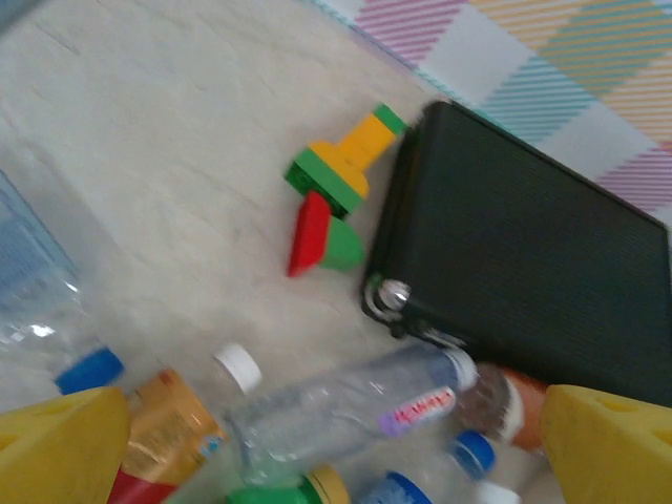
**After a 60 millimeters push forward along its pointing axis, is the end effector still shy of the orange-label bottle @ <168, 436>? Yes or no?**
yes

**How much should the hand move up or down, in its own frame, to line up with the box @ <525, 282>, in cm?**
down 9.2 centimeters

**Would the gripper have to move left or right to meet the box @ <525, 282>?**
right

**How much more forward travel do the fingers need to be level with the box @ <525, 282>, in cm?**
roughly 21.5 centimeters

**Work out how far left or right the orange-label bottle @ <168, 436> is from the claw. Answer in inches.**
left 3.4 inches

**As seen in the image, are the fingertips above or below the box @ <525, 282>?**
below

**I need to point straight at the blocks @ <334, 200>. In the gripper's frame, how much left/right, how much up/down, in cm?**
right 0.3 centimeters; down 3.4 centimeters

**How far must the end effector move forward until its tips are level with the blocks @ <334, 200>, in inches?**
roughly 9.7 inches

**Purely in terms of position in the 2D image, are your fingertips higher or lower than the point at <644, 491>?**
higher

